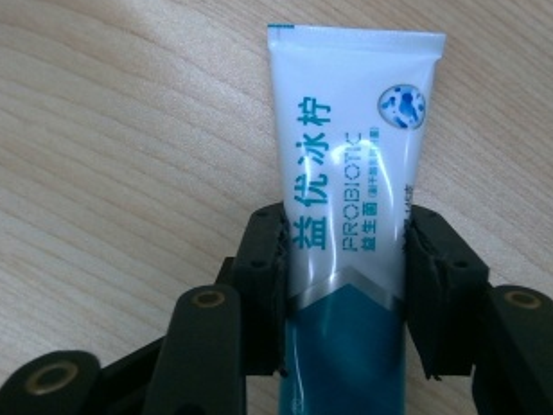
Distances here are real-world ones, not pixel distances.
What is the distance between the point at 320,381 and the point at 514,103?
0.307 feet

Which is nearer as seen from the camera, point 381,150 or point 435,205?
point 381,150

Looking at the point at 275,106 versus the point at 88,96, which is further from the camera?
the point at 88,96

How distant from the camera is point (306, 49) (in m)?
0.08

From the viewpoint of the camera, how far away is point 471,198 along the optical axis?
4.26 inches

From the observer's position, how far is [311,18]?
11.2cm

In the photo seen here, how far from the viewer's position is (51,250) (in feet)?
0.38

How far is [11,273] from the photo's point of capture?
117mm

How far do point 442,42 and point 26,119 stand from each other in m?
0.11

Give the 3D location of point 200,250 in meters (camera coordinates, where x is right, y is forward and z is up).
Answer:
(-0.021, 0.113, -0.012)

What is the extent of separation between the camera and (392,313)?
0.08 metres

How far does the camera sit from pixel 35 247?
0.12 metres

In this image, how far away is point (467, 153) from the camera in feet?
0.35

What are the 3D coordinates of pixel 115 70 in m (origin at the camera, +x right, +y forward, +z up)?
(-0.045, 0.115, 0.039)

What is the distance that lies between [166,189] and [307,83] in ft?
0.18

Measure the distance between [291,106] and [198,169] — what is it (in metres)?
0.04

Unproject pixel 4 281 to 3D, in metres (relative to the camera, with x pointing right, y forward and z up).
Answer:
(-0.077, 0.117, -0.021)

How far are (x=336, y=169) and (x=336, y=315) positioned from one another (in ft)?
0.10

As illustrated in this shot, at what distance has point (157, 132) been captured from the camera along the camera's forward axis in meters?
0.12

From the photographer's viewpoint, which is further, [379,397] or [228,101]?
[228,101]

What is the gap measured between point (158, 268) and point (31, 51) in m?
0.07
